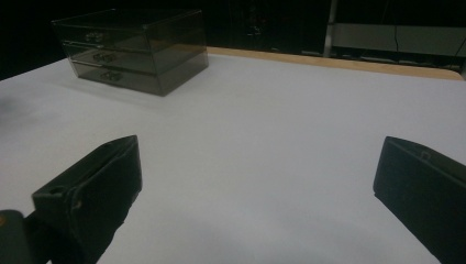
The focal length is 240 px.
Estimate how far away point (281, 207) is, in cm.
19.9
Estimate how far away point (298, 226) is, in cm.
18.4
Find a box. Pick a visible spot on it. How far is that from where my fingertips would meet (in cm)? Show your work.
Where the fingertips would meet: at (251, 145), depth ≈ 11.2 cm
Box: at (134, 48), depth ≈ 34.5 cm
Forward = object depth - fingertip depth = 34.5 - 11.2 = 23.3 cm
Right of the fingertips ≈ -15.1 cm
Down from the fingertips ≈ -12.7 cm
Distance = sqrt(forward^2 + right^2 + down^2) = sqrt(23.3^2 + (-15.1)^2 + (-12.7)^2) = 30.5 cm
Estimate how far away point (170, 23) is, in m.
0.35
